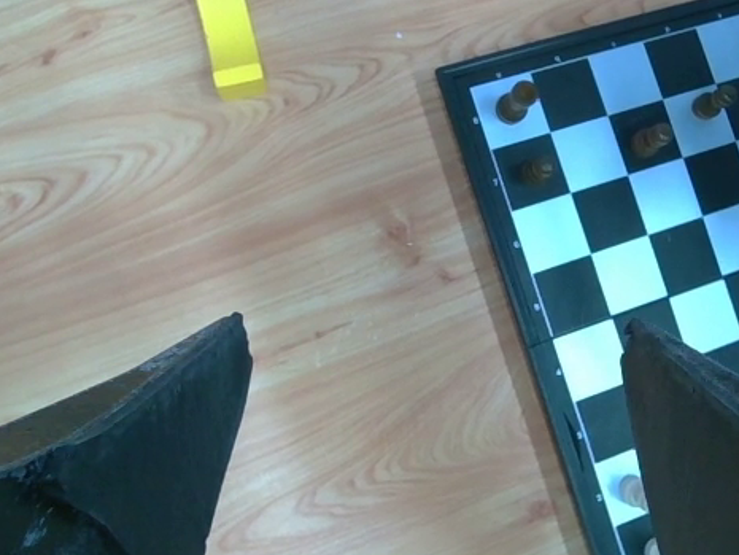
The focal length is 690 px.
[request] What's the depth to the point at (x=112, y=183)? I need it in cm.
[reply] 37.5 centimeters
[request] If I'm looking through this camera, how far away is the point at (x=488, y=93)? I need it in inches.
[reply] 14.5 inches
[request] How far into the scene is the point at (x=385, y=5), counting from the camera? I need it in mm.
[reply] 389 millimeters
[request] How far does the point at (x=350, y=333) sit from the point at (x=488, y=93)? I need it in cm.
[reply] 15.1 centimeters
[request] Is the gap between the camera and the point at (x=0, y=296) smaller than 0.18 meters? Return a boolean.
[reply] false
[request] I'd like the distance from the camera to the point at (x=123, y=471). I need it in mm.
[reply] 93 millimeters
